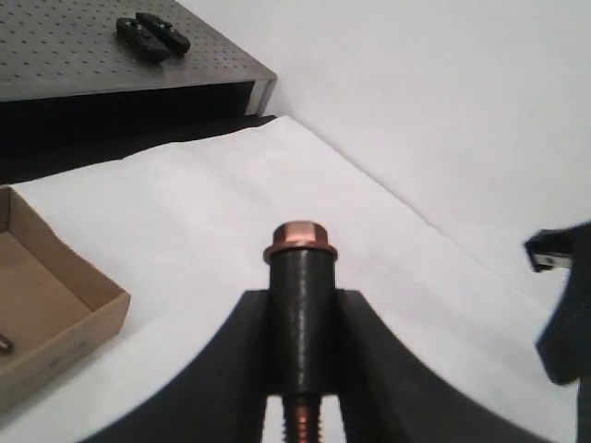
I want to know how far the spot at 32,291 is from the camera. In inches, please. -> 13.9 in.
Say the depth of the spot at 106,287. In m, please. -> 0.345 m.
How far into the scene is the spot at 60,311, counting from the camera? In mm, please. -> 348 mm.
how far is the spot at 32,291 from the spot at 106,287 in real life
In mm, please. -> 60 mm.
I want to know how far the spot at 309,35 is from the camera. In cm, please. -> 73.8 cm.
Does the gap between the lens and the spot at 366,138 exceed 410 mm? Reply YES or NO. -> YES.
